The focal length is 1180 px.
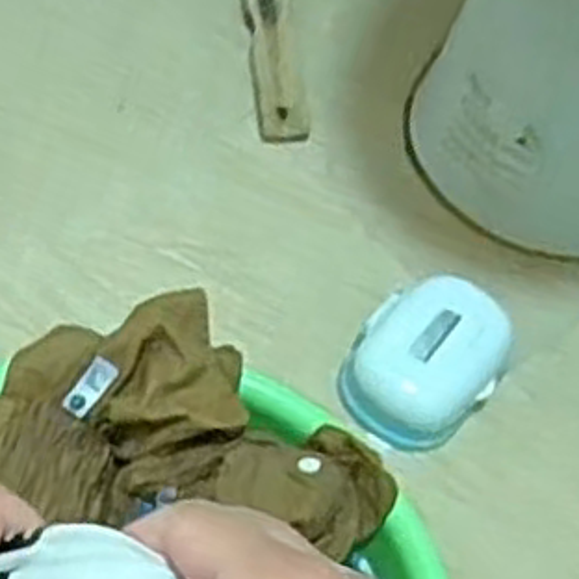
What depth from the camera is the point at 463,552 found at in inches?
32.63

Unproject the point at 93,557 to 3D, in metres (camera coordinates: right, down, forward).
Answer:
(-0.055, 0.075, 0.324)

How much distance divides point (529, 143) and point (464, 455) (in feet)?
0.753

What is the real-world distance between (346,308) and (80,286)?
0.201 meters

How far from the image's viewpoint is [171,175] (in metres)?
0.946

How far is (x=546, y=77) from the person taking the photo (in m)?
0.860

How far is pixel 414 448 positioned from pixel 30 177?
1.211ft

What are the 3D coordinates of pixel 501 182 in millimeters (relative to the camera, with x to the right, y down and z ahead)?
(156, -78, 905)

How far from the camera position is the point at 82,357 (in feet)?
2.297

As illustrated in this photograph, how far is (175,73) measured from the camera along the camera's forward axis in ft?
3.307

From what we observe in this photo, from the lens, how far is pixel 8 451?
2.229 ft

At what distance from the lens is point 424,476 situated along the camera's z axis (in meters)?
0.856

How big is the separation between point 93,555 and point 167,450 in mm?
364

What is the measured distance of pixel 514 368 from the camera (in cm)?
88.7

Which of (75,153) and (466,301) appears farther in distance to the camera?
(75,153)

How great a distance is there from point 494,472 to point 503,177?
0.219 m

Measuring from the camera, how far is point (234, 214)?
93.3cm

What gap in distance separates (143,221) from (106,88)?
0.146 metres

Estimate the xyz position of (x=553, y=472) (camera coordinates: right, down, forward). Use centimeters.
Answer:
(18.4, 12.9, 84.6)
